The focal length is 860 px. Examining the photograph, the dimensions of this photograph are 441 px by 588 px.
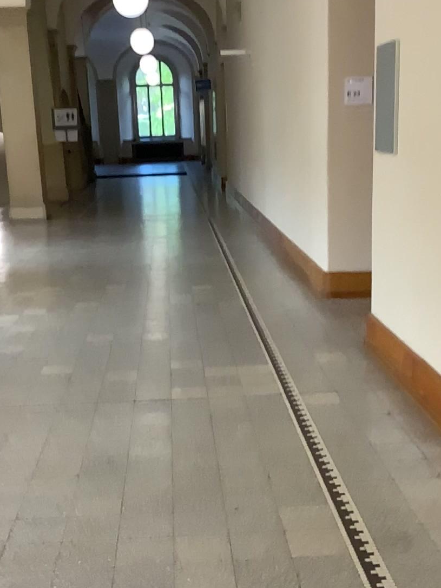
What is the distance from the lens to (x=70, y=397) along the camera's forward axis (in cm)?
469

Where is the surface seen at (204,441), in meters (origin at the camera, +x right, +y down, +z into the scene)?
(-0.08, 0.69, 4.01)

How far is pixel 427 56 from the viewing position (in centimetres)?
418

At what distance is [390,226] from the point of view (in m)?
5.04

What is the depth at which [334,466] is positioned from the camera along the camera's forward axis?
3671 millimetres

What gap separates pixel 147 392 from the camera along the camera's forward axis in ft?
15.5

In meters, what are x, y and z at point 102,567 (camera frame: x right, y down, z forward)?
(-0.40, 0.92, 2.87)

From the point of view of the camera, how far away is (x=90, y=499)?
3.42m

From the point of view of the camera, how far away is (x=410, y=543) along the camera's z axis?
9.74 ft

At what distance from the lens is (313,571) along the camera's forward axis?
2.81 metres

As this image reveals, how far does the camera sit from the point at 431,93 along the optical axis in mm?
4157
